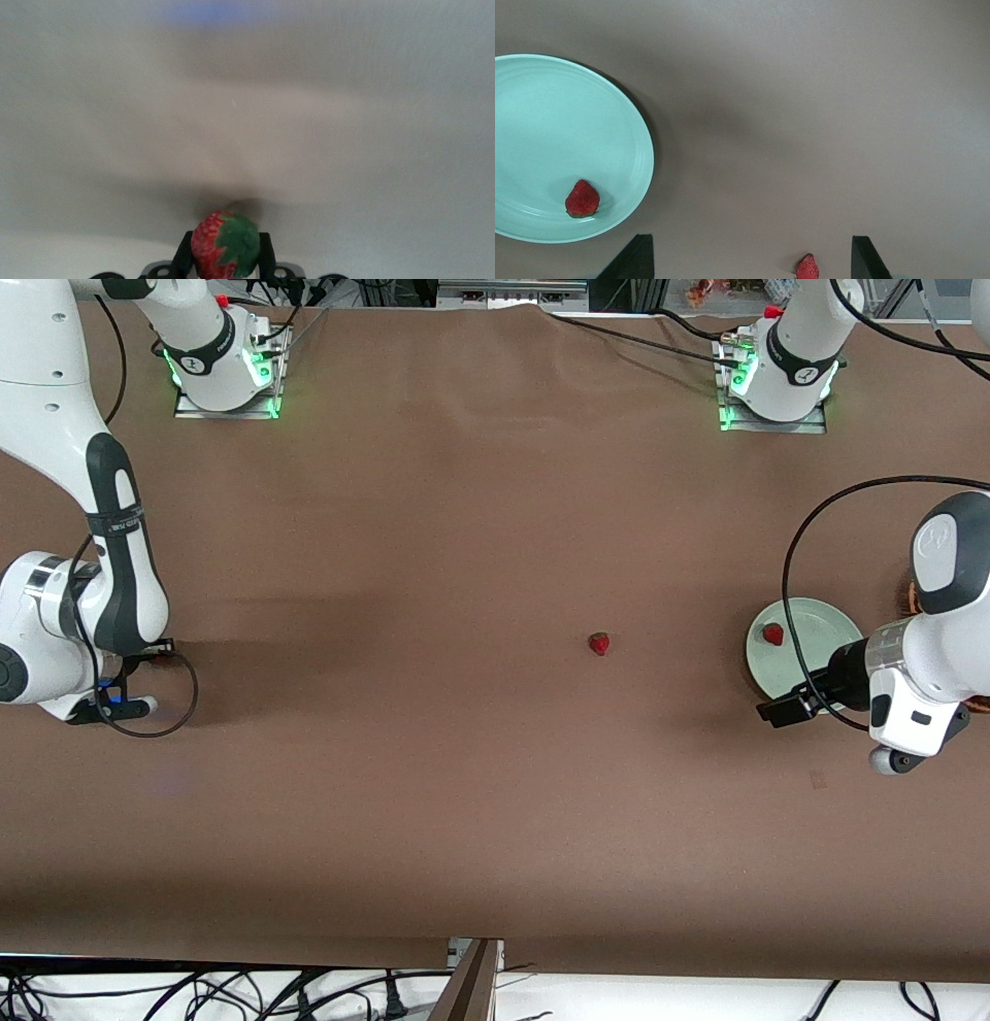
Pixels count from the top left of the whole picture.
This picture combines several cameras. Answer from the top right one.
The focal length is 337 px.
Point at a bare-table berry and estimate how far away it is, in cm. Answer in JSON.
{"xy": [806, 268], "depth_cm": 42.9}
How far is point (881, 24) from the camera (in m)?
0.36
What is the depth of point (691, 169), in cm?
37.7
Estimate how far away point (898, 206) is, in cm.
44.3
